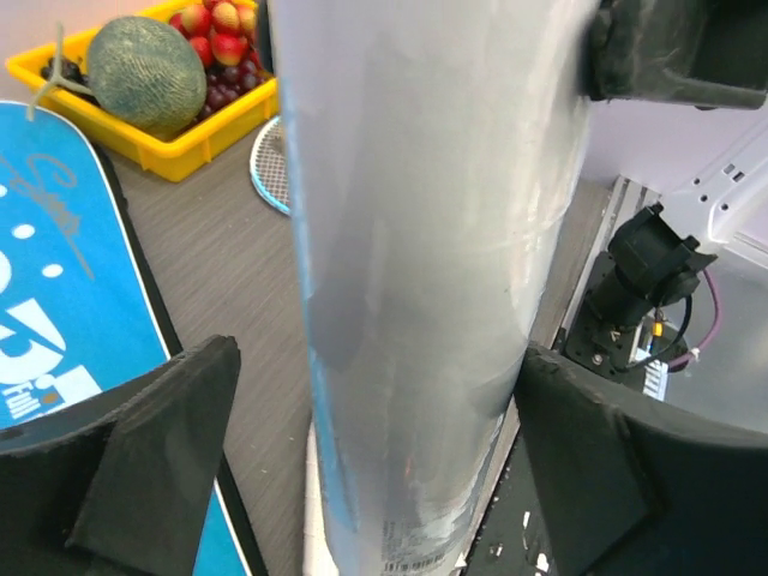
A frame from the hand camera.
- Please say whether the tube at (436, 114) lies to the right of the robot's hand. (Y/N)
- Y
